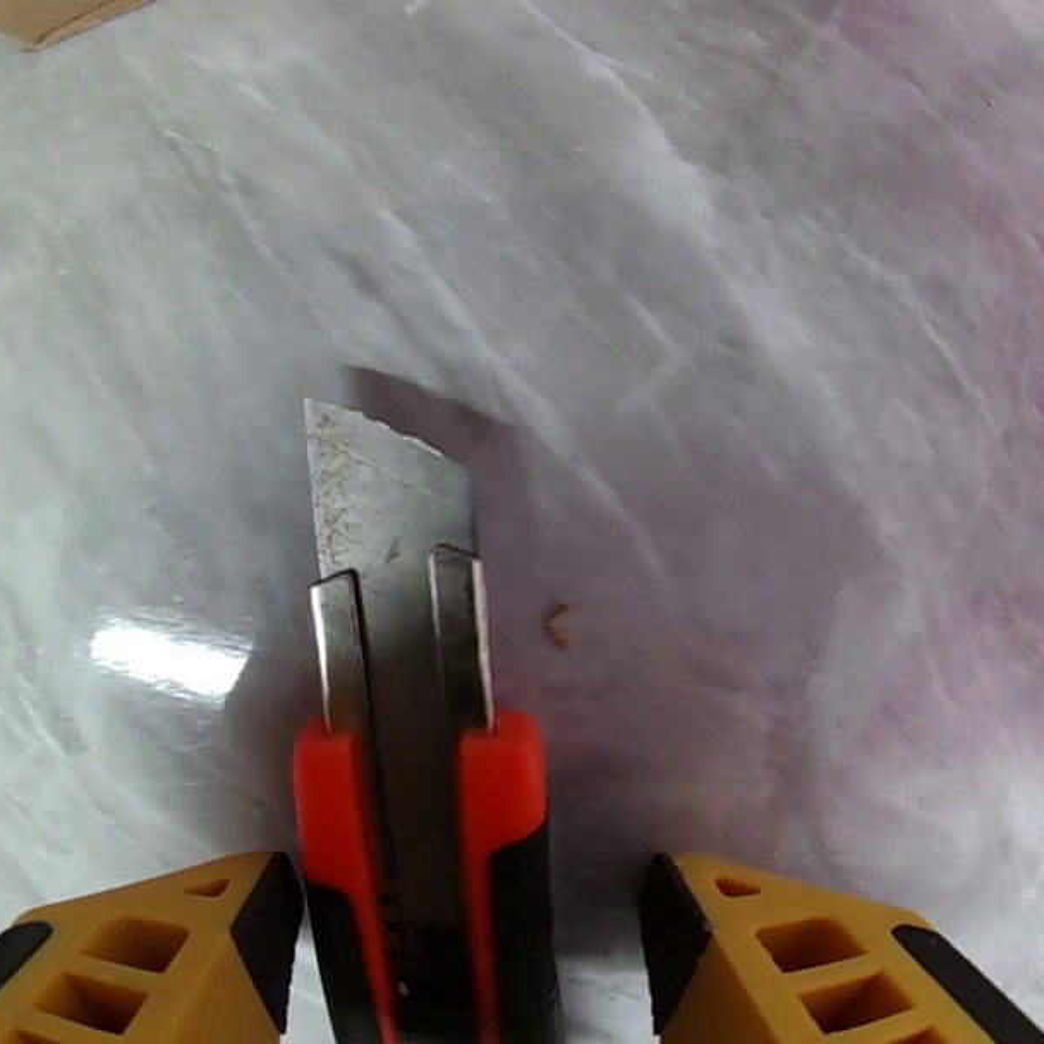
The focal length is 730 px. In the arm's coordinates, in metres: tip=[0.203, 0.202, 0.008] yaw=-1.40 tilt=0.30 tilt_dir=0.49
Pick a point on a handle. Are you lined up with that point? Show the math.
Handle: at (500, 861)
Going straight down, the gripper lands at: (481, 884)
Error right in the picture ≈ 0.004 m
Error up in the picture ≈ 0.016 m
Picture right, in the arm's axes = (cos(yaw), sin(yaw)) = (cos(-1.40), sin(-1.40)) = (0.170, -0.985)
Picture up, in the arm's axes = (-sin(yaw), cos(yaw)) = (0.985, 0.170)
Move = error right * picture right + error up * picture up = 0.004 * (0.170, -0.985) + 0.016 * (0.985, 0.170) = (0.016, -0.001) m
New position = tip + move = (0.203, 0.202) + (0.016, -0.001) = (0.219, 0.201) m
Distance to move = sqrt(0.016^2 + (-0.001)^2) = 0.016 m
Lined up (within 0.02 m)? 0.016 < 0.02, so yes
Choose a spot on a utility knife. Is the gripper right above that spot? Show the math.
Utility knife: at (397, 685)
Going straight down, the gripper lands at: (481, 884)
Error right in the picture ≈ -0.008 m
Error up in the picture ≈ 0.034 m
Picture right, in the arm's axes = (cos(yaw), sin(yaw)) = (cos(-1.40), sin(-1.40)) = (0.170, -0.985)
Picture up, in the arm's axes = (-sin(yaw), cos(yaw)) = (0.985, 0.170)
Move = error right * picture right + error up * picture up = -0.008 * (0.170, -0.985) + 0.034 * (0.985, 0.170) = (0.032, 0.014) m
New position = tip + move = (0.203, 0.202) + (0.032, 0.014) = (0.235, 0.216) m
Distance to move = sqrt(0.032^2 + 0.014^2) = 0.035 m
Lined up (within 0.02 m)? 0.035 >= 0.02, so no
